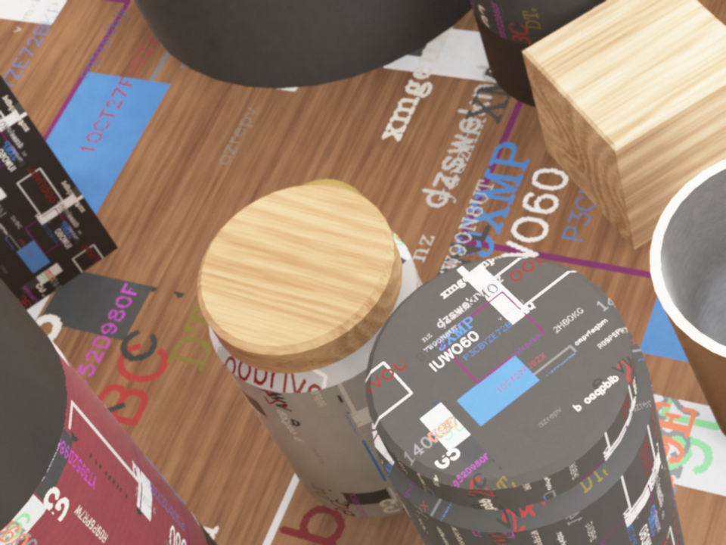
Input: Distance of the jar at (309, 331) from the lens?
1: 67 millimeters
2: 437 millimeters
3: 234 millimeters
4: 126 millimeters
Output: 2
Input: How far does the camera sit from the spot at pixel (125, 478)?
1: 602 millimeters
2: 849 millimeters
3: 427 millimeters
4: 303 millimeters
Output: 3
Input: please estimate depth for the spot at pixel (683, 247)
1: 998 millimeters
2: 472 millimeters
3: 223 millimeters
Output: 2
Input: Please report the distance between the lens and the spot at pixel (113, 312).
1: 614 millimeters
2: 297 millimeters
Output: 1
